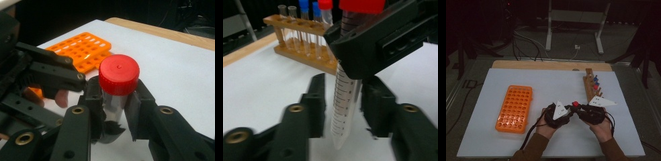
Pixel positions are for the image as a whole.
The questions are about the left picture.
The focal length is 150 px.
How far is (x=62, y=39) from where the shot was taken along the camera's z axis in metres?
0.512

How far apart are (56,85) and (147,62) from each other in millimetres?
274

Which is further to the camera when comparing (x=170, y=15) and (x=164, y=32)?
(x=170, y=15)

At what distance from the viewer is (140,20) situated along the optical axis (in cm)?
153.4

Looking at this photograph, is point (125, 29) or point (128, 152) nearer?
point (128, 152)

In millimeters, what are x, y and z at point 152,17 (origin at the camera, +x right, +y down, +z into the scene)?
(446, -630, 1485)

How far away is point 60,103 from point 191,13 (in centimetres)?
205.1

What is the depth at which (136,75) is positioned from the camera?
0.069m

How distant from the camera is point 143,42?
0.432 metres

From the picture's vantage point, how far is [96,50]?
0.338m

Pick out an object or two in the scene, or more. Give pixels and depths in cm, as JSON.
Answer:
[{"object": "cap", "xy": [119, 74], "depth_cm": 6.9}]

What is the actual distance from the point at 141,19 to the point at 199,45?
48.48 inches

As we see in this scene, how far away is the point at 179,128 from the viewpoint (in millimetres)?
58

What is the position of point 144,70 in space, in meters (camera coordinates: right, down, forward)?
(0.085, -0.022, 0.338)

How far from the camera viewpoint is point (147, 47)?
1.343 ft

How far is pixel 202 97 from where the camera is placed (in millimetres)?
266

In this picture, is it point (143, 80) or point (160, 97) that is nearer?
point (160, 97)

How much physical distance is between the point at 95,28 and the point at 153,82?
35.1 cm
